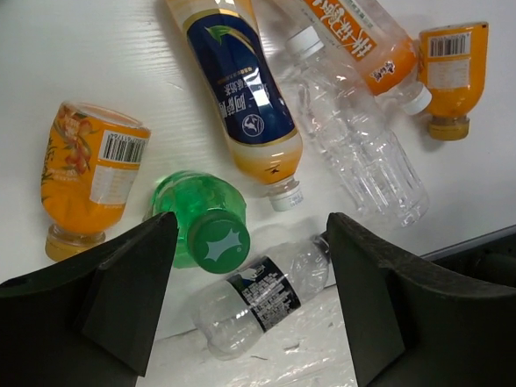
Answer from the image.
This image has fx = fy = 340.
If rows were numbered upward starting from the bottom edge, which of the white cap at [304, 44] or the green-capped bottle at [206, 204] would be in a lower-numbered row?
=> The green-capped bottle
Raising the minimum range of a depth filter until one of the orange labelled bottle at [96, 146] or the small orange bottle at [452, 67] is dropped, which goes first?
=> The orange labelled bottle
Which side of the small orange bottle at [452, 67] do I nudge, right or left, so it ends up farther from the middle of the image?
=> Left
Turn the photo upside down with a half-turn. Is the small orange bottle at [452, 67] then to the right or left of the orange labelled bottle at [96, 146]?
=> Left
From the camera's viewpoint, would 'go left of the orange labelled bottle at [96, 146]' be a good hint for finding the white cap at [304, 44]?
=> No
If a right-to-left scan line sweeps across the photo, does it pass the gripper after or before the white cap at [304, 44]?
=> After
